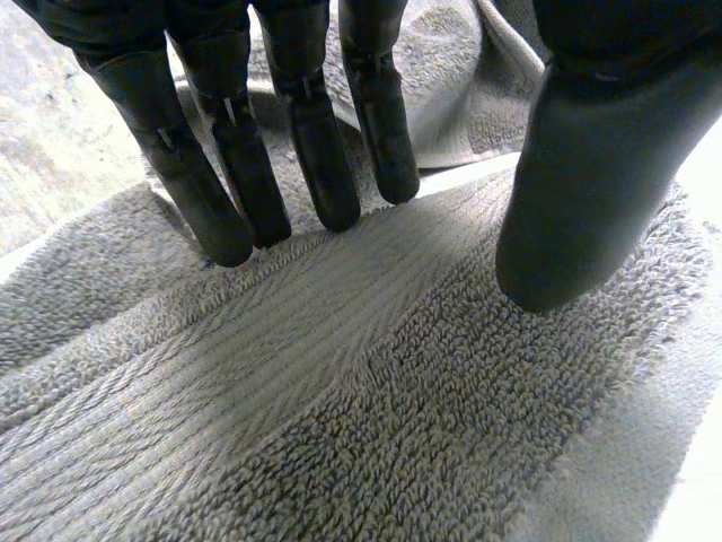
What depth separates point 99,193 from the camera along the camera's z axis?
65.5cm

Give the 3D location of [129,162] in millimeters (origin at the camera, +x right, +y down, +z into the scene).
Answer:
(-357, -173, 674)

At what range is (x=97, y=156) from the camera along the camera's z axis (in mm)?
644

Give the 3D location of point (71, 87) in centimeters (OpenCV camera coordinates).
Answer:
(-40.3, -26.0, 60.9)

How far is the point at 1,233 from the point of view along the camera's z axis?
585 millimetres

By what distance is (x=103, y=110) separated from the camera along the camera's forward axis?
63.9 cm

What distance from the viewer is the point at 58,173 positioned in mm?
615

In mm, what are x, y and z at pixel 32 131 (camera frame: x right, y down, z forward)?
(-443, -192, 589)

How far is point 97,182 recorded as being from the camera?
650mm

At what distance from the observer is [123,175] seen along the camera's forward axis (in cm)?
67.2

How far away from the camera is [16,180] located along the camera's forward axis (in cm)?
58.6

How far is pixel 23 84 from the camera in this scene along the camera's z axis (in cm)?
57.4
